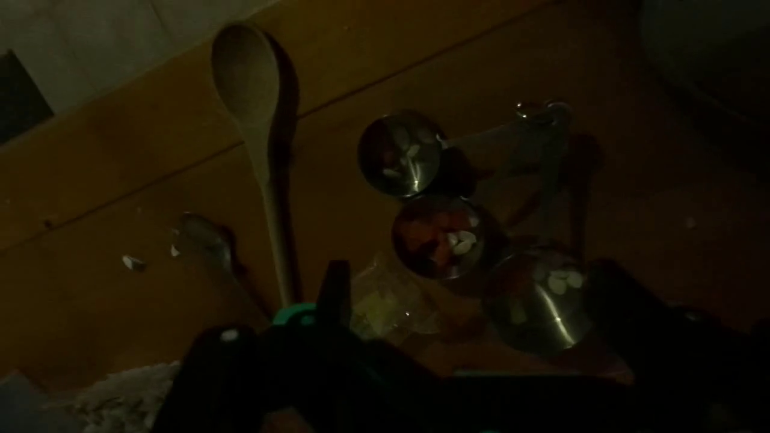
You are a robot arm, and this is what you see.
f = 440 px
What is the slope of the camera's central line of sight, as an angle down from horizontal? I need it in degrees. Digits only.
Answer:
66
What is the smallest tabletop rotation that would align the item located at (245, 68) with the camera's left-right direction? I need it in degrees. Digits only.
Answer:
80
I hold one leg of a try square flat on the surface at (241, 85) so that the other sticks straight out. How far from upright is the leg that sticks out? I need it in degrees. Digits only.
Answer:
12
